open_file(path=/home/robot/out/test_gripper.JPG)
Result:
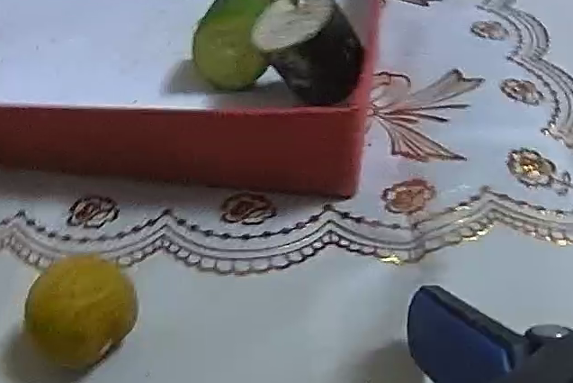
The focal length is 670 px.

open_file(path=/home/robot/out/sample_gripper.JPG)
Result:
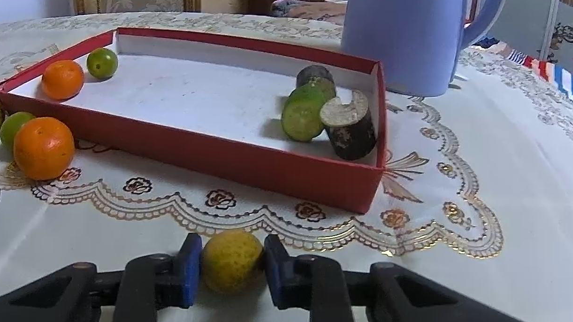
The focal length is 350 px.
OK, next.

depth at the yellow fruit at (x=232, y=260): 12.6cm.
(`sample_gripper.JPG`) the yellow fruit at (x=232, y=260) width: 2.1cm.
